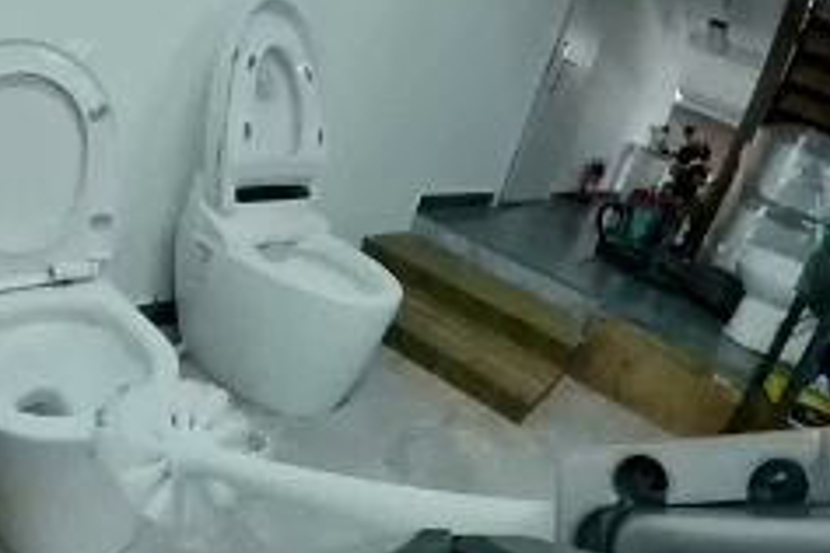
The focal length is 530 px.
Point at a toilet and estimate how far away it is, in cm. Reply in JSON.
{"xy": [285, 313], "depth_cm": 122.2}
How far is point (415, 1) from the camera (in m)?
1.857
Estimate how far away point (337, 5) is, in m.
1.560
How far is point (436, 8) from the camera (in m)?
1.981
